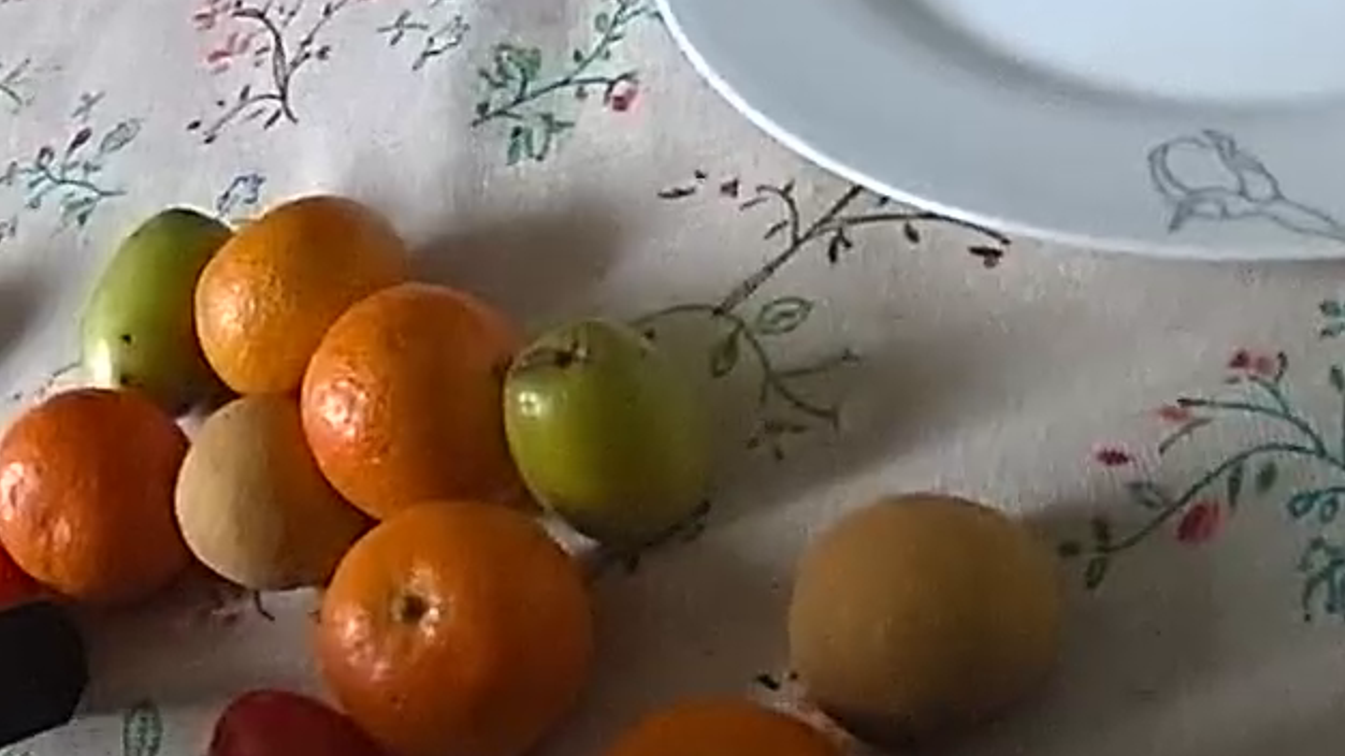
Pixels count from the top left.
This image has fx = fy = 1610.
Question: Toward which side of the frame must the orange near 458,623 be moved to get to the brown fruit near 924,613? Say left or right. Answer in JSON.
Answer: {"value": "right"}

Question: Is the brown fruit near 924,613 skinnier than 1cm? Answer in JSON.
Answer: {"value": false}

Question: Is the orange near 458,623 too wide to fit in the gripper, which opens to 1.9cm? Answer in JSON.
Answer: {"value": true}

